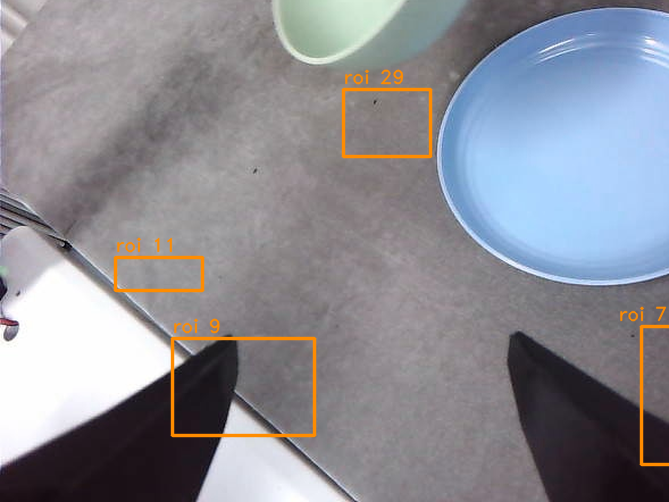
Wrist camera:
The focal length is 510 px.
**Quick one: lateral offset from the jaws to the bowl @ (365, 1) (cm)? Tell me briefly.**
I'd say 0.6 cm left.

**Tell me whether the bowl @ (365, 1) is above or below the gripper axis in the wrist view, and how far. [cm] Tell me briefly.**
Offset is 9.0 cm up.

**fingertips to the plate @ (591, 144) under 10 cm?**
No

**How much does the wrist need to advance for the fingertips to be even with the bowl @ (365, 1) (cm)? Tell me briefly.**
29.8 cm along the approach axis.

